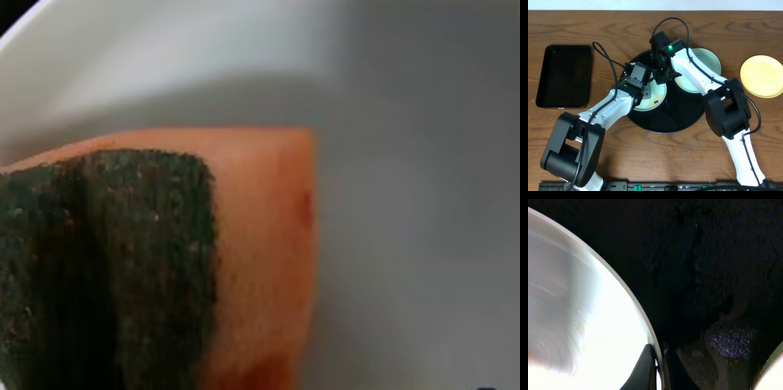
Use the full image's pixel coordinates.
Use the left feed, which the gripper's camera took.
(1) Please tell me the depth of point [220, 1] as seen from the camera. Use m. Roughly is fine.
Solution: Close to 0.12 m.
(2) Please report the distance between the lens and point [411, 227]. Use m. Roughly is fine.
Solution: Close to 0.12 m.
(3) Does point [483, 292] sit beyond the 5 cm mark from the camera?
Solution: Yep.
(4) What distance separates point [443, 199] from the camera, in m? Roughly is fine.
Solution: Point [443, 199] sits about 0.12 m away.
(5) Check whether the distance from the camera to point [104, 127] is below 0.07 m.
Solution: Nope.
